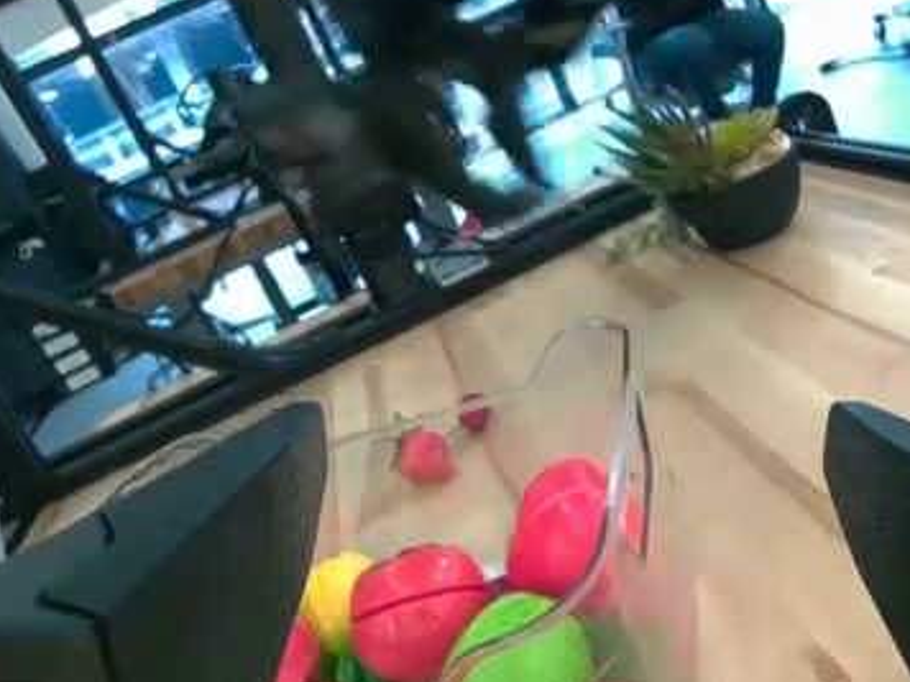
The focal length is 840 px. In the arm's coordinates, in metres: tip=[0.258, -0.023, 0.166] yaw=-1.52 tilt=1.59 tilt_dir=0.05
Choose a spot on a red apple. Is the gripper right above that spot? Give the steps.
Red apple: pixel (425, 591)
Spot straight below the gripper: below the picture
Error right in the picture ≈ -0.101 m
Error up in the picture ≈ 0.159 m
Picture right, in the arm's axes = (cos(yaw), sin(yaw)) = (cos(-1.52), sin(-1.52)) = (0.051, -0.999)
Picture up, in the arm's axes = (-sin(yaw), cos(yaw)) = (0.999, 0.051)
Move = error right × picture right + error up × picture up = -0.101 × (0.051, -0.999) + 0.159 × (0.999, 0.051) = (0.154, 0.109) m
New position = tip + move = (0.258, -0.023) + (0.154, 0.109) = (0.412, 0.086) m
Length of the move = √(0.154² + 0.109²) = 0.189 m
Lined up (within 0.02 m)? 0.189 ≥ 0.02, so no
